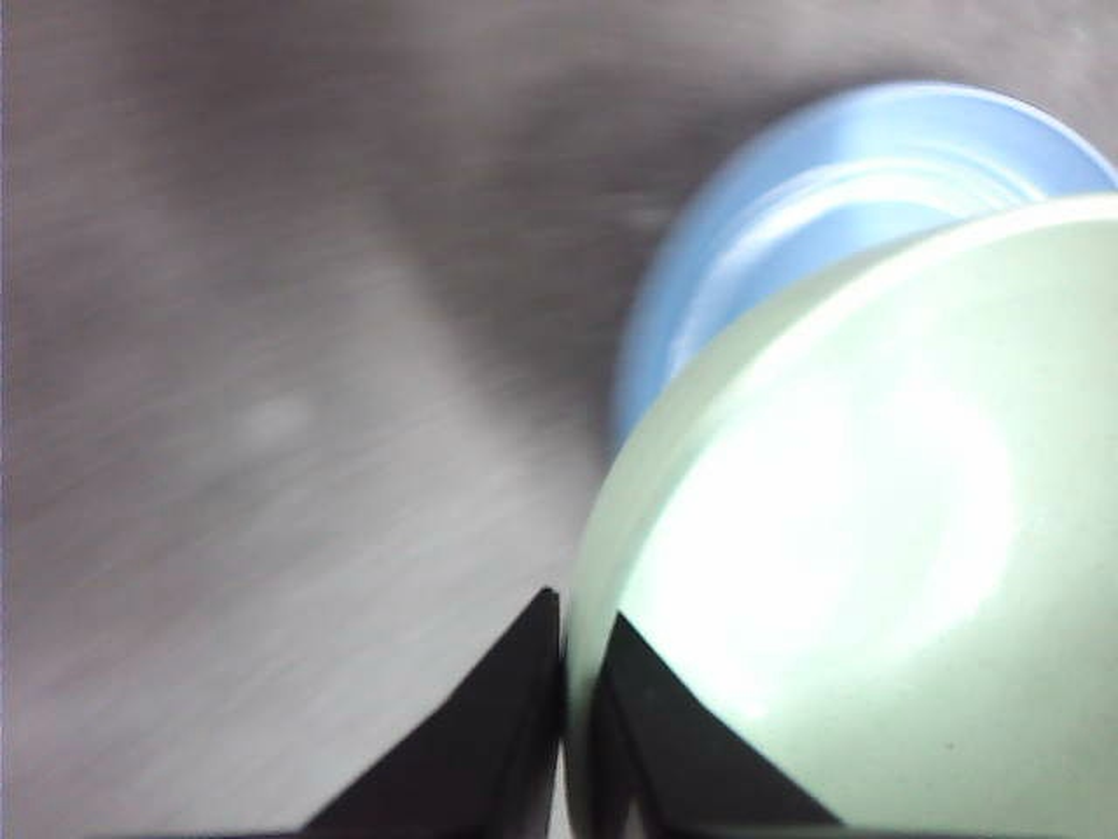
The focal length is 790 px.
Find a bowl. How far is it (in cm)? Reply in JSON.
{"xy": [874, 544], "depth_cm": 15.3}
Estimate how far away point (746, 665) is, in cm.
14.9
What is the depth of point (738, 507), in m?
0.142
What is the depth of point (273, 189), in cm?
21.9
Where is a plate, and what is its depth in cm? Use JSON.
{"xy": [821, 210], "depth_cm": 24.8}
